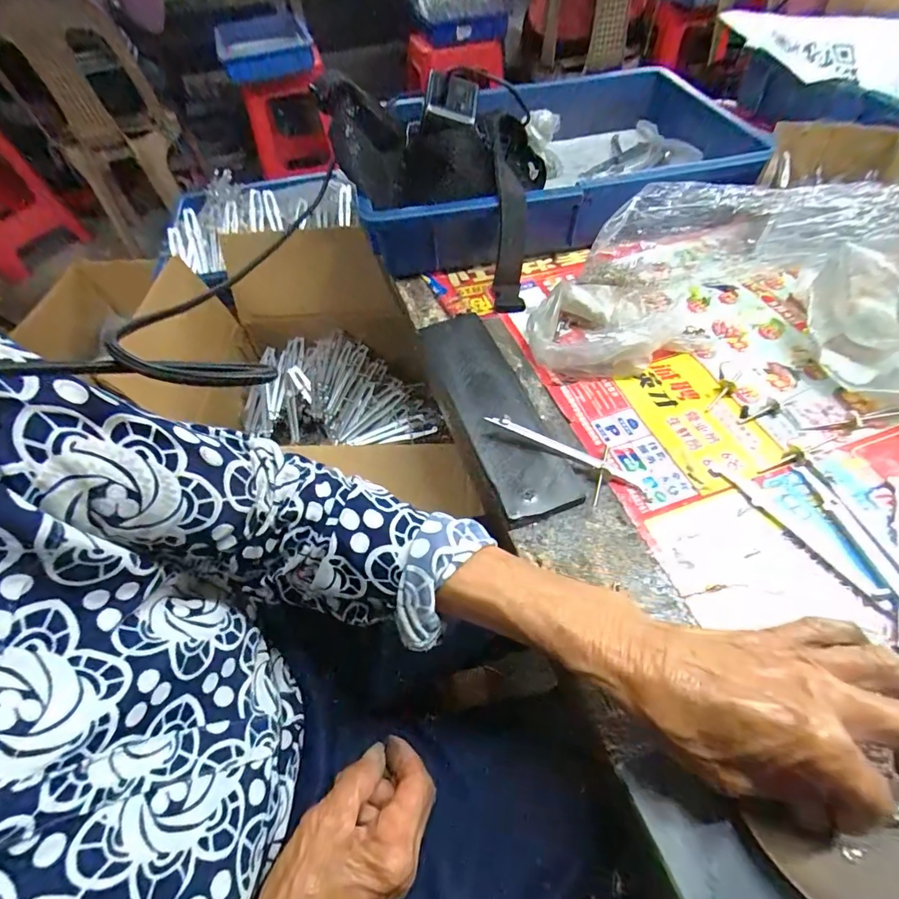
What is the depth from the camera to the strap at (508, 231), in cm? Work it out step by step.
Opposite edges: (497, 126), (497, 311)
True size parallel to the image plane ≈ 18.6 cm
Size in pixels = 311 - 126 = 185 px
Focal length ≈ 460 px
Depth = focal length * true size / size in pixels = 460 * 18.6 / 185 = 46.2 cm
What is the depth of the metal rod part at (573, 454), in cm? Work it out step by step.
Opposite edges: (484, 417), (639, 485)
True size parallel to the image plane ≈ 12.4 cm
Size in pixels = sqrt((639 - 484)^2 + (485 - 417)^2) = 169 px
Depth = focal length * true size / size in pixels = 460 * 12.4 / 169 = 33.8 cm
